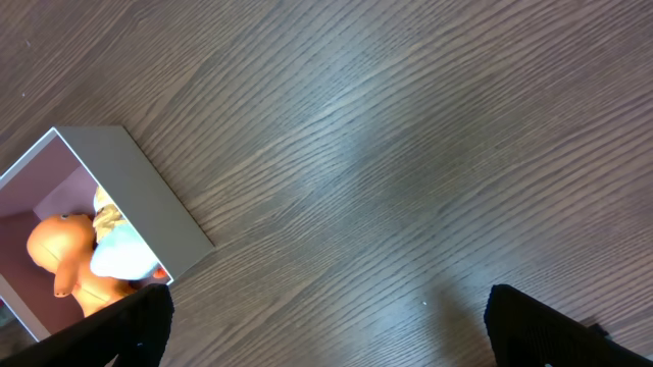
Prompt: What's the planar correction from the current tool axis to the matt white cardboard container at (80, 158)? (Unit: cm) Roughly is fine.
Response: 24 to the left, then 4 down

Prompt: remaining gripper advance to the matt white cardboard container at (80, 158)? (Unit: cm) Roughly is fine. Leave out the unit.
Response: 23

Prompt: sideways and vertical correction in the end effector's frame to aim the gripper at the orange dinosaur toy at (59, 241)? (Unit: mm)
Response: 313 to the left, then 153 down

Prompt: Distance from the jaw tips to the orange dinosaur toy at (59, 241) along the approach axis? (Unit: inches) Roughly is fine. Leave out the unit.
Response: 10

